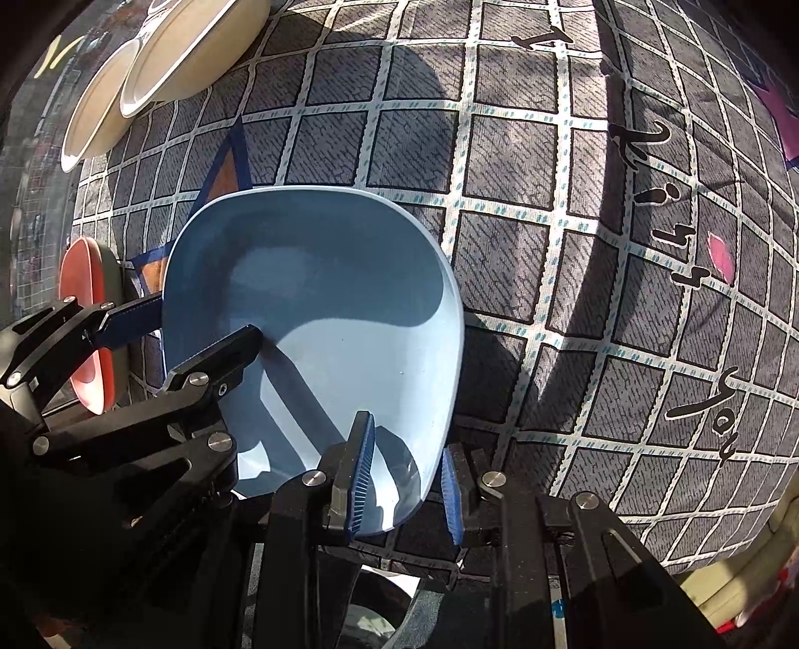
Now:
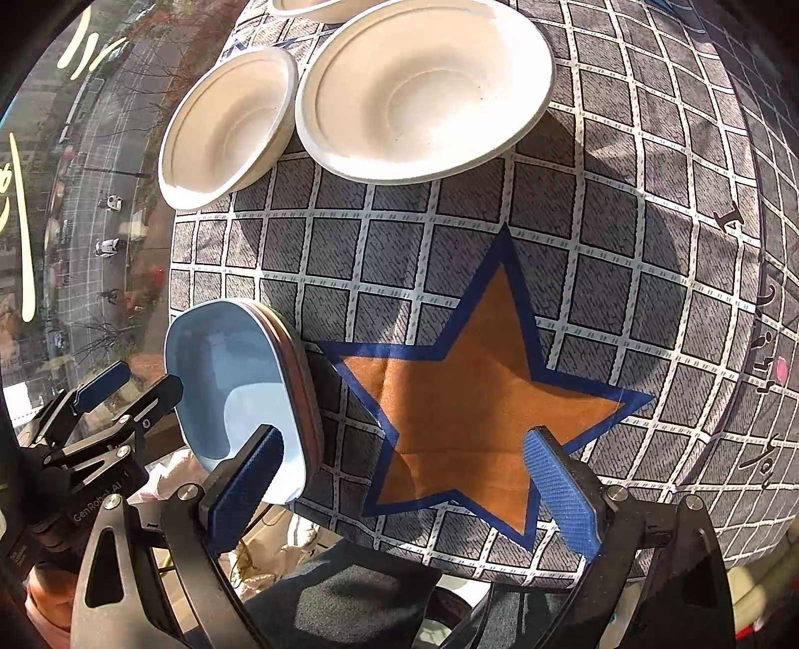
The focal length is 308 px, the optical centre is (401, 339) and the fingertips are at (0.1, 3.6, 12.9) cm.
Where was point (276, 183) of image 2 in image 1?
[130, 140]
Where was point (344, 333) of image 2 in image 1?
[142, 246]
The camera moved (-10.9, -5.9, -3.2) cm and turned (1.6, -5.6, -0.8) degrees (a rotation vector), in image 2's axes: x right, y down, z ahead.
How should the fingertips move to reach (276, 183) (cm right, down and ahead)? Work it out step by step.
Match in image 1: (130, 140)
Lens distortion: too large to triangulate
Estimated depth ≈ 24.7 cm
Right of the camera ≈ -11.9 cm
Down from the camera ≈ -14.8 cm
From the fingertips = (right, down, depth) - fingertips = (-11.9, -14.8, 24.7) - (0.1, 3.6, 12.9) = (-12.0, -18.4, 11.8) cm
If I closed now, would that point be between the fingertips? no
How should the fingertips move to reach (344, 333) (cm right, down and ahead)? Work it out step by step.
Match in image 1: (142, 246)
Lens distortion: too large to triangulate
Estimated depth ≈ 25.2 cm
Right of the camera = (x - centre x) · depth / focal length = (344 - 401) · 25.2 / 308 = -4.7 cm
Down from the camera = (y - centre y) · depth / focal length = (333 - 339) · 25.2 / 308 = -0.5 cm
From the fingertips = (right, down, depth) - fingertips = (-4.7, -0.5, 25.2) - (0.1, 3.6, 12.9) = (-4.8, -4.1, 12.3) cm
If I closed now, would that point be between the fingertips? no
